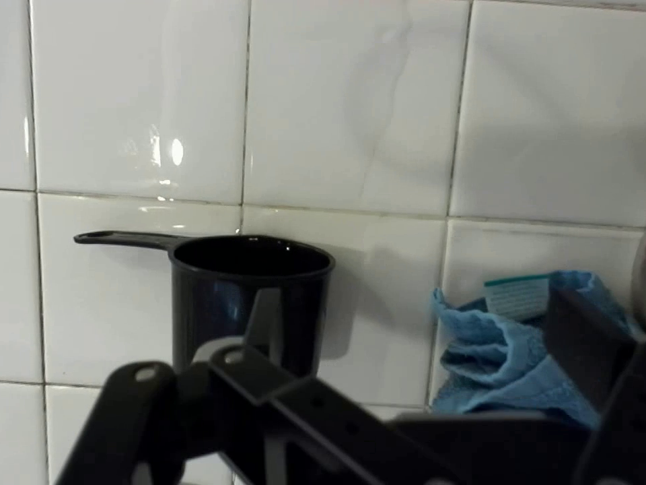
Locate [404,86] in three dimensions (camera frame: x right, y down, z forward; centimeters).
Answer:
(4.2, -8.0, 25.4)

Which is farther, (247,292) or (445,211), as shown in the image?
(445,211)

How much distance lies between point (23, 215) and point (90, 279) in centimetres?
4.9

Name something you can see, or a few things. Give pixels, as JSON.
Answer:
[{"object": "crumpled blue cloth", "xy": [496, 358]}]

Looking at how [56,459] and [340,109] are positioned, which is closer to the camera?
[340,109]

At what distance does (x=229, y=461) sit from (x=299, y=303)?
0.338 feet

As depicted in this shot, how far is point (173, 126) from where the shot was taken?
25.9 centimetres

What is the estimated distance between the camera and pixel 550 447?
88mm

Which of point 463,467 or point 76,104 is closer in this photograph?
point 463,467

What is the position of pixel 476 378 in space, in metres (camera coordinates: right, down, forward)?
(0.073, 0.065, 0.235)

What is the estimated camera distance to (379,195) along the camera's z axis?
264 millimetres

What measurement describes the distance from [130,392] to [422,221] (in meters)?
0.19

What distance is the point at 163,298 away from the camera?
0.904ft

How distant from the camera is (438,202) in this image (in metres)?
0.26

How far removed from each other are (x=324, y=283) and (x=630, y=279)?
17.4cm

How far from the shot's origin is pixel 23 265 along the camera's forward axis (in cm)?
27.4

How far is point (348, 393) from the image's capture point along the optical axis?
11.19 inches

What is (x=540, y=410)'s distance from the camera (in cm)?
24.2
